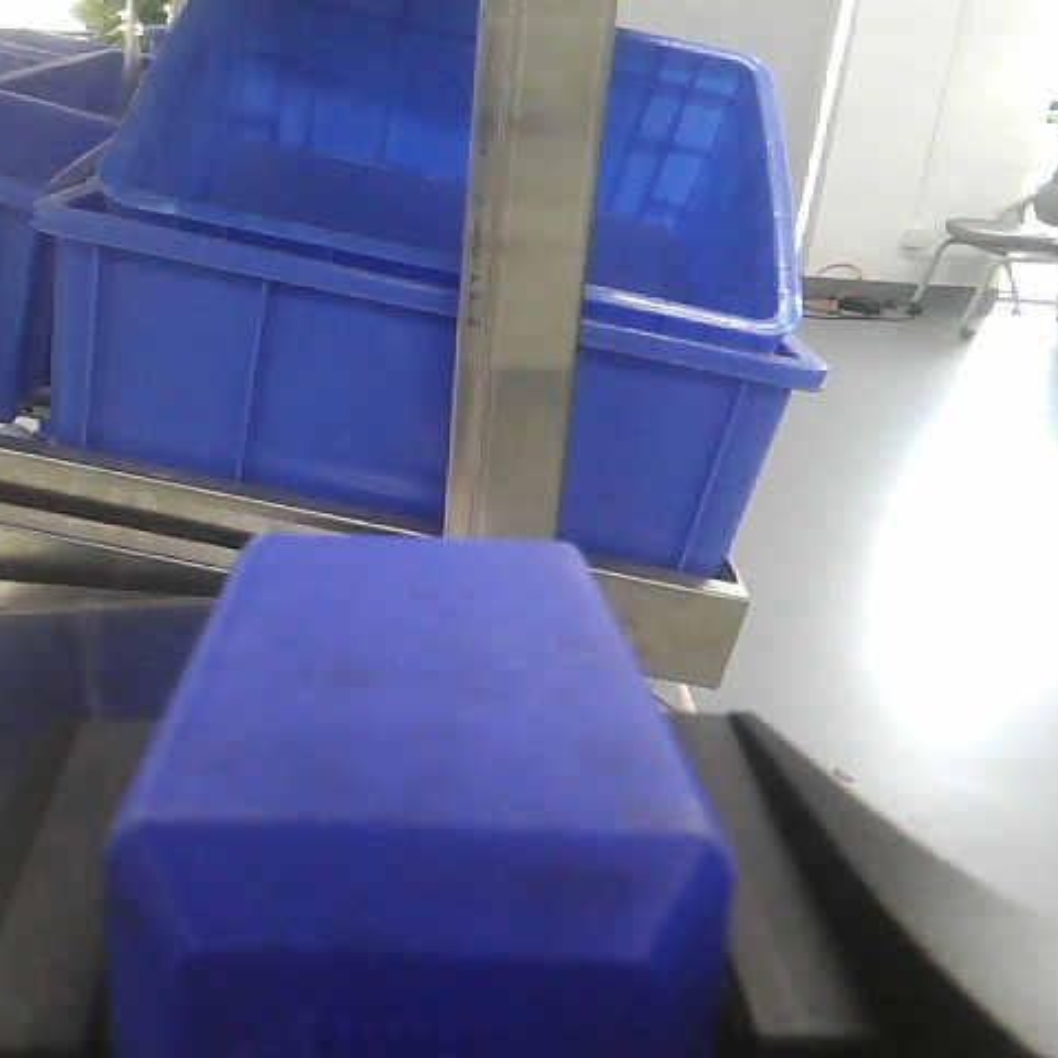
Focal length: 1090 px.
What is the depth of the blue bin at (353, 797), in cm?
7.4
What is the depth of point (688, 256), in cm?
89.7
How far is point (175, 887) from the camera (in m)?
0.071
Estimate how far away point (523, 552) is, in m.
0.116
